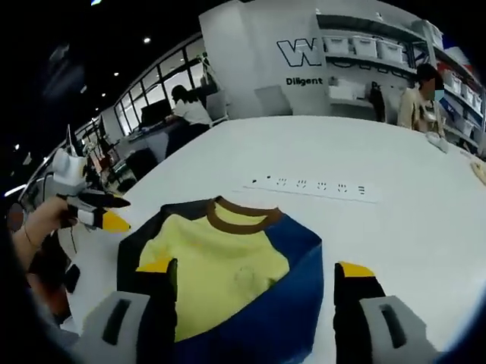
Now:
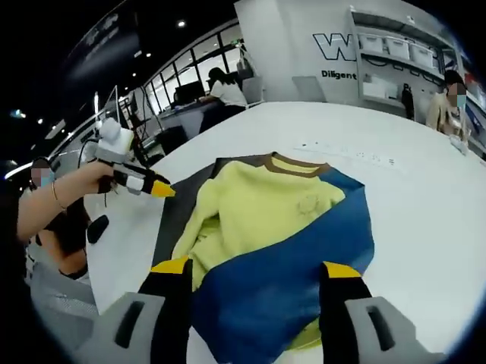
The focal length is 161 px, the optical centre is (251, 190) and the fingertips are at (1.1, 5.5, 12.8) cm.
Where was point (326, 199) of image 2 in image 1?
[263, 278]
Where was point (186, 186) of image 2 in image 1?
[134, 241]
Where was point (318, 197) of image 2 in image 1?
[254, 273]
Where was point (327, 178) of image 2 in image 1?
[274, 233]
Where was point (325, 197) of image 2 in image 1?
[261, 274]
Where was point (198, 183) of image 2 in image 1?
[142, 241]
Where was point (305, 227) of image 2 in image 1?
[240, 311]
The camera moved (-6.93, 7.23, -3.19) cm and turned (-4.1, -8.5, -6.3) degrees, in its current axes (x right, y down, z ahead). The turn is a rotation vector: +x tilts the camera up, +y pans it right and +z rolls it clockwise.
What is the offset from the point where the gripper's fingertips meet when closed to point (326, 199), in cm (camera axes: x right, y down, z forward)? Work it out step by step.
In image 1: (263, 278)
Lens distortion: too large to triangulate
Depth ≈ 18.9 cm
Right of the camera ≈ 9.6 cm
Down from the camera ≈ 1.2 cm
Offset = (right, down, depth) − fingertips = (9.6, 1.2, 18.9) − (1.1, 5.5, 12.8) = (8.5, -4.3, 6.1) cm
Would the fingertips close on that exact spot? no
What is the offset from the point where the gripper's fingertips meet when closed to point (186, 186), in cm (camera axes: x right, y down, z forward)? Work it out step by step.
In image 1: (134, 241)
Lens distortion: too large to triangulate
Depth ≈ 32.1 cm
Right of the camera ≈ -13.9 cm
Down from the camera ≈ -0.7 cm
Offset = (right, down, depth) − fingertips = (-13.9, -0.7, 32.1) − (1.1, 5.5, 12.8) = (-15.0, -6.2, 19.3) cm
Would the fingertips close on that exact spot? no
